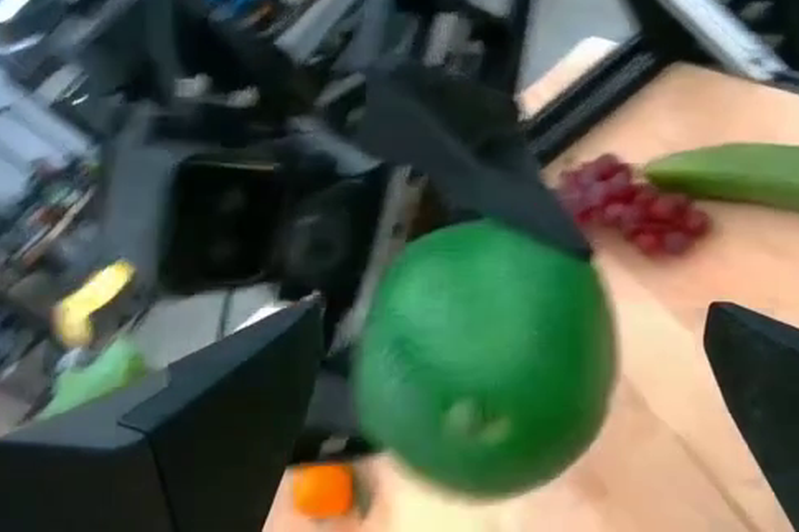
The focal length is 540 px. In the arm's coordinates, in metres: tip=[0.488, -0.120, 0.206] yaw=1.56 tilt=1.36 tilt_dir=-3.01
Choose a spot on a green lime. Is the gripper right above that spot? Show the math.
Green lime: pixel (485, 359)
Spot straight below the gripper: (516, 338)
Error right in the image ≈ -0.007 m
Error up in the image ≈ -0.003 m
Image right, in the arm's axes = (cos(yaw), sin(yaw)) = (cos(1.56), sin(1.56)) = (0.011, 1.000)
Image up, in the arm's axes = (-sin(yaw), cos(yaw)) = (-1.000, 0.011)
Move = error right · image right + error up · image up = -0.007 · (0.011, 1.000) + (-0.003) · (-1.000, 0.011) = (0.003, -0.007) m
New position = tip + move = (0.488, -0.120) + (0.003, -0.007) = (0.491, -0.127) m
Length of the move = √(0.003² + (-0.007)²) = 0.008 m
Lined up (within 0.02 m)? 0.008 < 0.02, so yes
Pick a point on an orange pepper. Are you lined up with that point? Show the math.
Orange pepper: pixel (323, 481)
Spot straight below the gripper: (516, 338)
Error right in the image ≈ -0.250 m
Error up in the image ≈ 0.135 m, ignoring height (the point only appears below the landing spot because of the viewpoint)
Image right, in the arm's axes = (cos(yaw), sin(yaw)) = (cos(1.56), sin(1.56)) = (0.011, 1.000)
Image up, in the arm's axes = (-sin(yaw), cos(yaw)) = (-1.000, 0.011)
Move = error right · image right + error up · image up = -0.250 · (0.011, 1.000) + 0.135 · (-1.000, 0.011) = (-0.138, -0.249) m
New position = tip + move = (0.488, -0.120) + (-0.138, -0.249) = (0.350, -0.369) m
Length of the move = √((-0.138)² + (-0.249)²) = 0.285 m
Lined up (within 0.02 m)? 0.285 ≥ 0.02, so no
